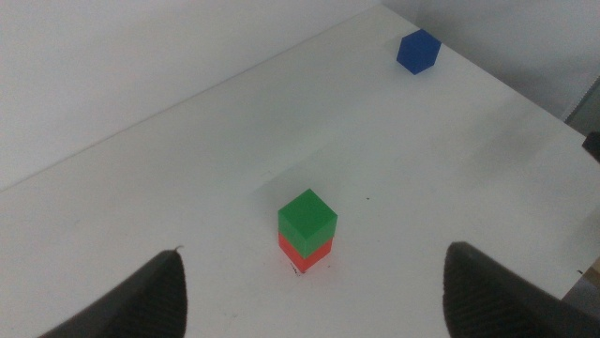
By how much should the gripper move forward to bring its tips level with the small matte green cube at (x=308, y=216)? Around 33 centimeters to go.
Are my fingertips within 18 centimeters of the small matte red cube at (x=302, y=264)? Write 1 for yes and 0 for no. 0
